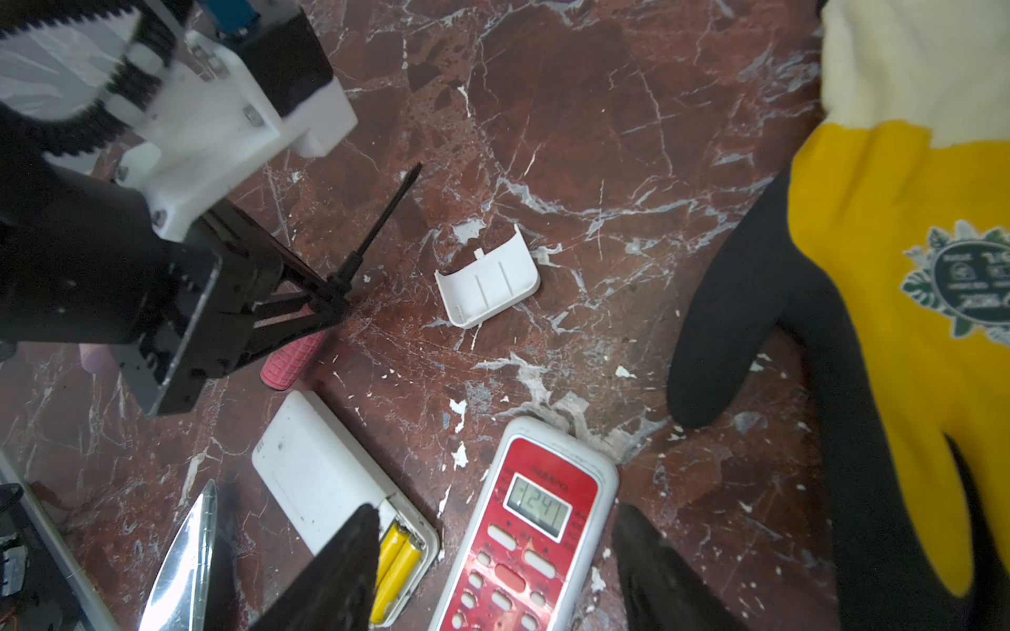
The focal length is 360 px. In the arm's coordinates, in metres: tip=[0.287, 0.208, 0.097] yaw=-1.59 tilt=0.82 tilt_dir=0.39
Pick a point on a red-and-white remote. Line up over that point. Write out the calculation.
Red-and-white remote: at (525, 525)
Going straight down, the gripper lands at: (550, 481)
Offset right in the picture ≈ -0.013 m
Offset up in the picture ≈ -0.017 m
Picture right, in the arm's axes = (cos(yaw), sin(yaw)) = (cos(-1.59), sin(-1.59)) = (-0.019, -1.000)
Picture up, in the arm's axes = (-sin(yaw), cos(yaw)) = (1.000, -0.019)
Move = offset right * picture right + offset up * picture up = -0.013 * (-0.019, -1.000) + (-0.017) * (1.000, -0.019) = (-0.017, 0.013) m
New position = tip + move = (0.287, 0.208) + (-0.017, 0.013) = (0.270, 0.221) m
Length of the move = sqrt((-0.017)^2 + 0.013^2) = 0.021 m
Lined up already (within 0.02 m)? 0.021 >= 0.02, so no
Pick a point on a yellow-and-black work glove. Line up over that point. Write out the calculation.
Yellow-and-black work glove: at (875, 274)
Going straight down, the gripper lands at: (550, 481)
Offset right in the picture ≈ 0.118 m
Offset up in the picture ≈ 0.068 m
Picture right, in the arm's axes = (cos(yaw), sin(yaw)) = (cos(-1.59), sin(-1.59)) = (-0.019, -1.000)
Picture up, in the arm's axes = (-sin(yaw), cos(yaw)) = (1.000, -0.019)
Move = offset right * picture right + offset up * picture up = 0.118 * (-0.019, -1.000) + 0.068 * (1.000, -0.019) = (0.066, -0.119) m
New position = tip + move = (0.287, 0.208) + (0.066, -0.119) = (0.353, 0.089) m
Length of the move = sqrt(0.066^2 + (-0.119)^2) = 0.136 m
Lined up already (within 0.02 m)? 0.136 >= 0.02, so no
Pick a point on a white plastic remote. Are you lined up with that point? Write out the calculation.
White plastic remote: at (322, 480)
Going straight down, the gripper lands at: (550, 481)
Offset right in the picture ≈ -0.130 m
Offset up in the picture ≈ -0.005 m
Picture right, in the arm's axes = (cos(yaw), sin(yaw)) = (cos(-1.59), sin(-1.59)) = (-0.019, -1.000)
Picture up, in the arm's axes = (-sin(yaw), cos(yaw)) = (1.000, -0.019)
Move = offset right * picture right + offset up * picture up = -0.130 * (-0.019, -1.000) + (-0.005) * (1.000, -0.019) = (-0.003, 0.130) m
New position = tip + move = (0.287, 0.208) + (-0.003, 0.130) = (0.284, 0.338) m
Length of the move = sqrt((-0.003)^2 + 0.130^2) = 0.130 m
Lined up (within 0.02 m)? 0.130 >= 0.02, so no
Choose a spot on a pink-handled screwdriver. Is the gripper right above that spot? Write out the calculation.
Pink-handled screwdriver: at (290, 360)
Going straight down, the gripper lands at: (550, 481)
Offset right in the picture ≈ -0.161 m
Offset up in the picture ≈ 0.059 m
Picture right, in the arm's axes = (cos(yaw), sin(yaw)) = (cos(-1.59), sin(-1.59)) = (-0.019, -1.000)
Picture up, in the arm's axes = (-sin(yaw), cos(yaw)) = (1.000, -0.019)
Move = offset right * picture right + offset up * picture up = -0.161 * (-0.019, -1.000) + 0.059 * (1.000, -0.019) = (0.062, 0.160) m
New position = tip + move = (0.287, 0.208) + (0.062, 0.160) = (0.349, 0.368) m
Length of the move = sqrt(0.062^2 + 0.160^2) = 0.172 m
Lined up (within 0.02 m)? 0.172 >= 0.02, so no
